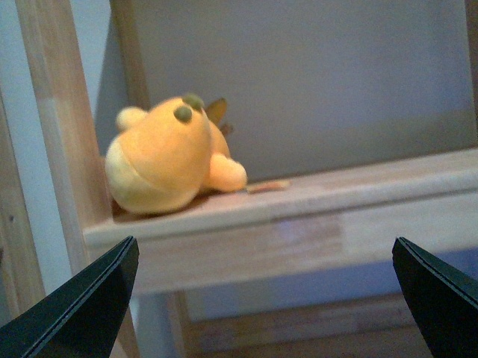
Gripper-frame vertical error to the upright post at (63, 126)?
2.6 cm down
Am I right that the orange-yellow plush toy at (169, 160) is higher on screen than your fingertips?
yes
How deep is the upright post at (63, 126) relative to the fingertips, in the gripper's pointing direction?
19.8 cm
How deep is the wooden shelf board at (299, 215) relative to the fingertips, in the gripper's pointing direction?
15.0 cm
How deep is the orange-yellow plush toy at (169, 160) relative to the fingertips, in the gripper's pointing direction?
17.4 cm
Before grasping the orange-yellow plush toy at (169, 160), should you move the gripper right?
no
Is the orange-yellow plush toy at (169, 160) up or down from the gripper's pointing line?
down
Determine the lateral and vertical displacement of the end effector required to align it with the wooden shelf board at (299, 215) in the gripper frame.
4.9 cm to the right, 9.7 cm down
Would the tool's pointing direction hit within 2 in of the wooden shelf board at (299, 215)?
no
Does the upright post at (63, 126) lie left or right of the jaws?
left
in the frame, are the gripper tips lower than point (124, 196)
yes
